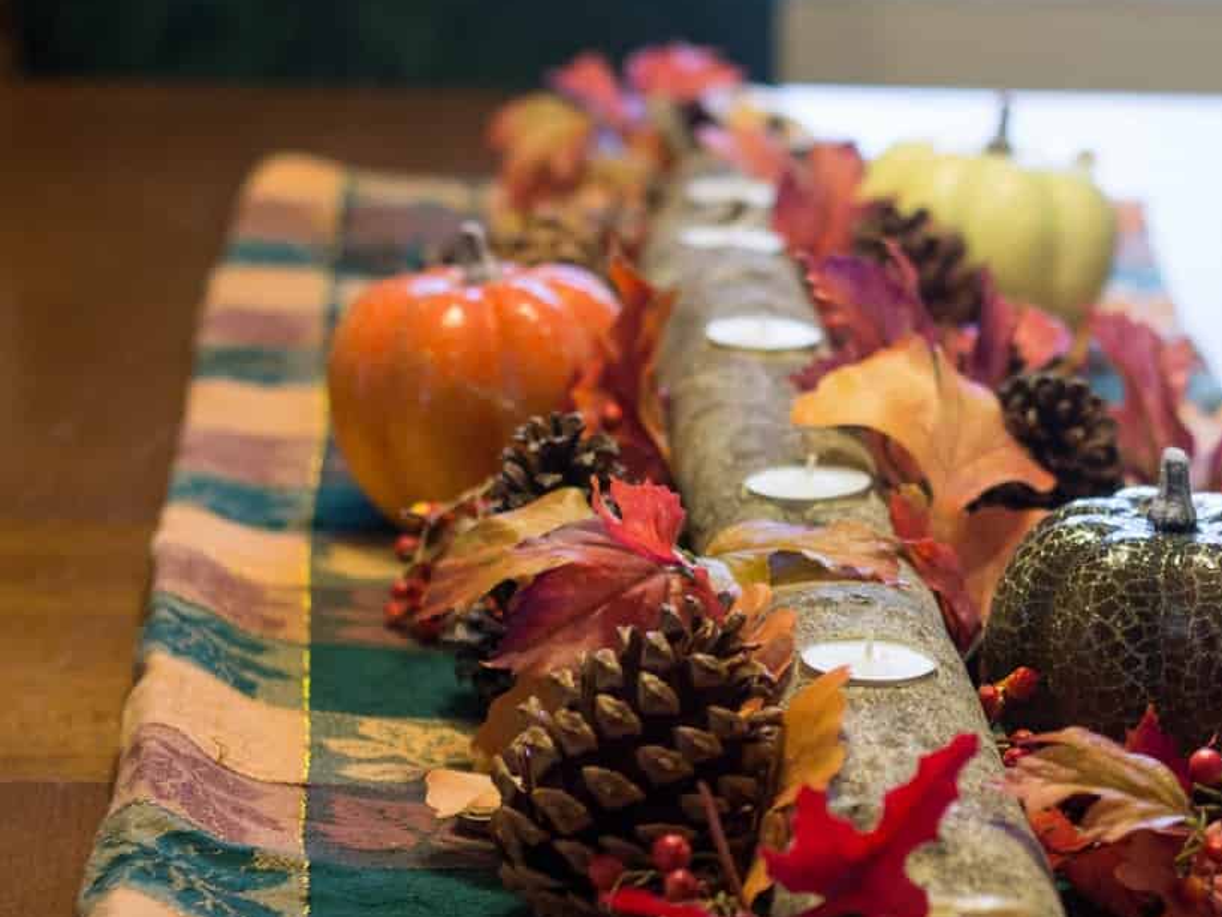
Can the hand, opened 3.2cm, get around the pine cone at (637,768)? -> No
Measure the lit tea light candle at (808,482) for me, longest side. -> About 3.7cm
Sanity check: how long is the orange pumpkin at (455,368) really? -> About 9.9cm
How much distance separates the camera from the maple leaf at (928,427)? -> About 114.3cm
